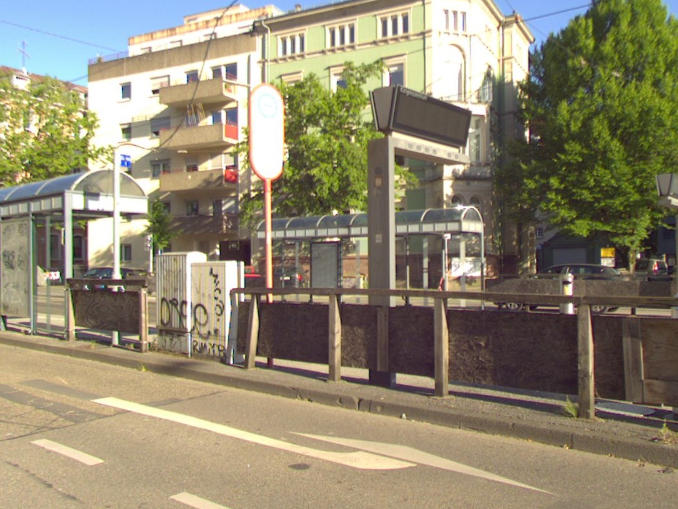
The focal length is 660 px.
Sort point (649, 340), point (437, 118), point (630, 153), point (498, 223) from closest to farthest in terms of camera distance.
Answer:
point (649, 340) → point (437, 118) → point (630, 153) → point (498, 223)

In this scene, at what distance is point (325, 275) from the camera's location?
23033 mm

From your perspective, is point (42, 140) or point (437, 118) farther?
point (42, 140)

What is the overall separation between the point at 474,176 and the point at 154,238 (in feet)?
72.6

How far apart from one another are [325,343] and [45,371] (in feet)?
14.0

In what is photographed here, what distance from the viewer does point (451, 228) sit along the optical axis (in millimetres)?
18699

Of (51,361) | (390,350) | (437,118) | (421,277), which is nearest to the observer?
(390,350)

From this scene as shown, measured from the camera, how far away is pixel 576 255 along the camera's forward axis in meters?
50.0

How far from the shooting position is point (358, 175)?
30.2 meters

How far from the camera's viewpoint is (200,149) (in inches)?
1667

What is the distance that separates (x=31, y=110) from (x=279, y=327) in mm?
41780

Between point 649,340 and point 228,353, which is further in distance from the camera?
point 228,353

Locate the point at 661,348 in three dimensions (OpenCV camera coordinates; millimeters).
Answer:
(2545, 718, 5209)

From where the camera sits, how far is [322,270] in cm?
2314

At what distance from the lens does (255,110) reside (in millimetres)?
8207

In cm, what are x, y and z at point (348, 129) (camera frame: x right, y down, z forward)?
(55, -696, 3783)

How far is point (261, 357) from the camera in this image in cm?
829

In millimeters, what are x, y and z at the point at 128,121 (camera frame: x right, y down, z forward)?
(-14659, -8995, 45851)

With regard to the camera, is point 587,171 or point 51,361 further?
point 587,171

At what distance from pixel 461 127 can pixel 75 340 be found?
7.74 m

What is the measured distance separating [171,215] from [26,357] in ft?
113

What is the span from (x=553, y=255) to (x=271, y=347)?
46043 mm

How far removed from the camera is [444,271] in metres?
20.3
